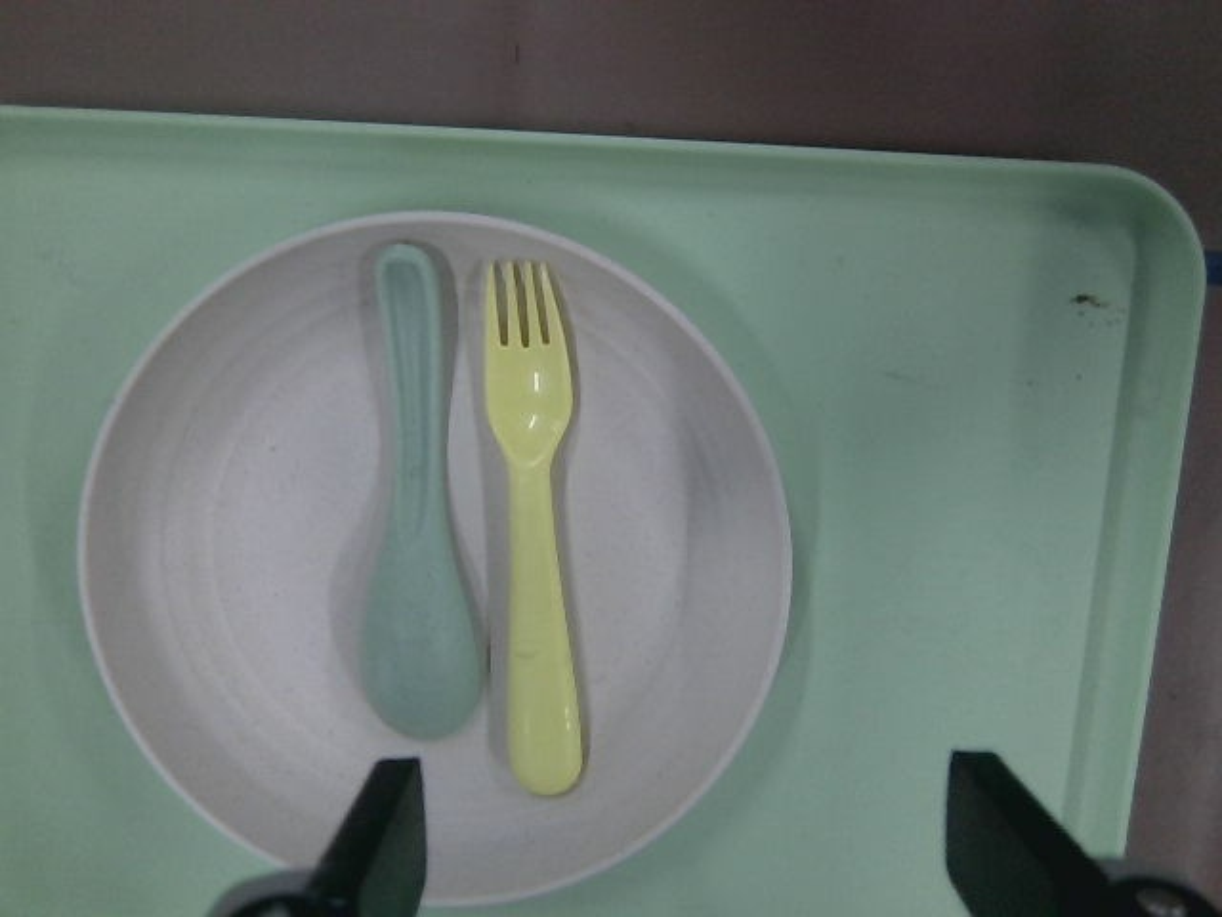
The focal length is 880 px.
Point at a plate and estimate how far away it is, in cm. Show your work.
Position in the image: (239, 482)
Endpoints: (93, 458), (780, 647)
Span in the image = √((780 − 93)² + (647 − 458)²) = 713 px
Physical span ≈ 19.8 cm
Depth = focal length × physical span / span in the image = 880 × 19.8 / 713 = 24.4 cm
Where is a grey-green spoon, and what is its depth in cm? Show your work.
Position in the image: (422, 660)
Endpoints: (423, 253), (423, 736)
Span in the image = 736 − 253 = 483 px
Physical span ≈ 14.9 cm
Depth = focal length × physical span / span in the image = 880 × 14.9 / 483 = 27.1 cm
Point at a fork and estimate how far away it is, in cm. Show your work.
Position in the image: (527, 386)
Endpoints: (525, 262), (540, 792)
Span in the image = √((540 − 525)² + (792 − 262)²) = 530 px
Physical span ≈ 16.3 cm
Depth = focal length × physical span / span in the image = 880 × 16.3 / 530 = 27.1 cm
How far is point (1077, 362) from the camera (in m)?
0.269
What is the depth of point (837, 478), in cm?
27.3
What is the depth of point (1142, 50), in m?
0.259
